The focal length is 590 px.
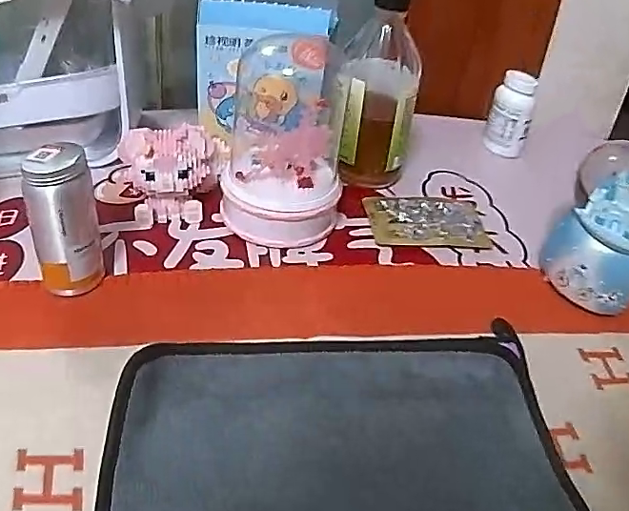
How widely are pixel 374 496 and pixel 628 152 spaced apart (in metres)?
0.35

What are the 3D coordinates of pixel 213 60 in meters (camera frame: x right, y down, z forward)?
(-0.091, -0.190, 0.536)

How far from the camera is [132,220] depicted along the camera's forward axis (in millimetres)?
519

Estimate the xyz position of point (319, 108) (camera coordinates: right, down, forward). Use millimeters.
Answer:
(6, -125, 488)

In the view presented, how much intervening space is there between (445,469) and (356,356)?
0.10 metres

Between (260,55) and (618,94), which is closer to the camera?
(260,55)

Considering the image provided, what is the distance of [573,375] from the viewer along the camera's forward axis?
0.44 metres

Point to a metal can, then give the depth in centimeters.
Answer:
(62, 217), 39.5 centimeters

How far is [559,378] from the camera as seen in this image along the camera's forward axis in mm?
433

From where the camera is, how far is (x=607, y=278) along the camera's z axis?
463 millimetres

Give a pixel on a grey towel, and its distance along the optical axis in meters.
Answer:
(323,467), 0.339 meters

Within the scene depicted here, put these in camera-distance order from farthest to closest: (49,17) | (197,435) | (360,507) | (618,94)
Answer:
(618,94) → (49,17) → (197,435) → (360,507)

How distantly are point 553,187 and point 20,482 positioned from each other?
2.056ft

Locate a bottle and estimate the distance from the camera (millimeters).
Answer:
(378, 96), 527 millimeters

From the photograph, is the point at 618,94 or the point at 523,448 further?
the point at 618,94

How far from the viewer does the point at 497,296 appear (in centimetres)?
49.4

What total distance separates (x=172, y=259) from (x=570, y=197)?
1.508 ft

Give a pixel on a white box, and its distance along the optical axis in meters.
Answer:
(20,57), 0.484 meters

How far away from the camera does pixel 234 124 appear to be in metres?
0.49

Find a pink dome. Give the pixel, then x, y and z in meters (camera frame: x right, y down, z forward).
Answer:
[281, 142], at (-0.026, -0.096, 0.489)

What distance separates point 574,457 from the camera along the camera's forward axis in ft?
1.24

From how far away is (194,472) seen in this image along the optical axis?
0.33m
